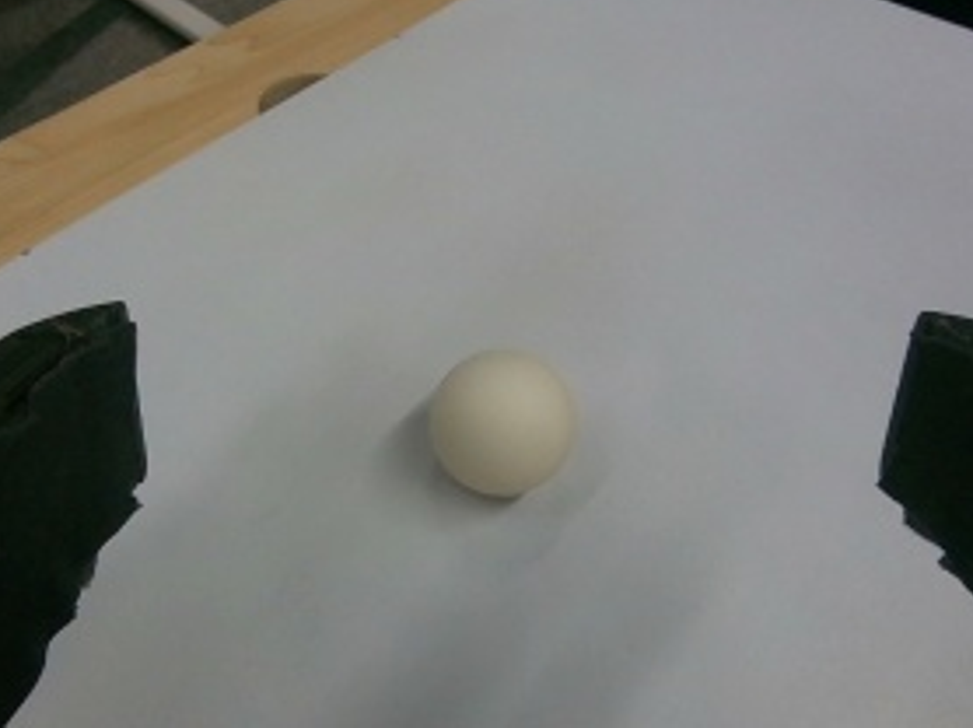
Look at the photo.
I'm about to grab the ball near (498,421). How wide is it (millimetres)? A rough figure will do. about 40 mm
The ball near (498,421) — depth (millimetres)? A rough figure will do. about 193 mm
